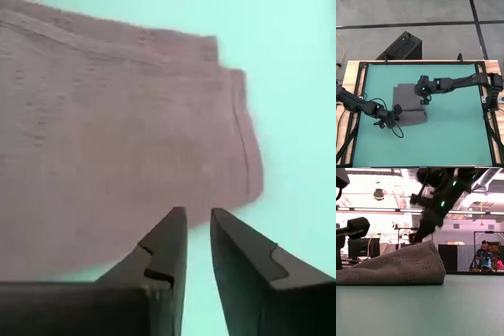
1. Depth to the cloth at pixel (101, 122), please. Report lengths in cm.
about 22.0 centimeters
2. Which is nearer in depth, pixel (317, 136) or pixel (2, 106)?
pixel (2, 106)
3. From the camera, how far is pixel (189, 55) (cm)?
about 26.7 centimeters
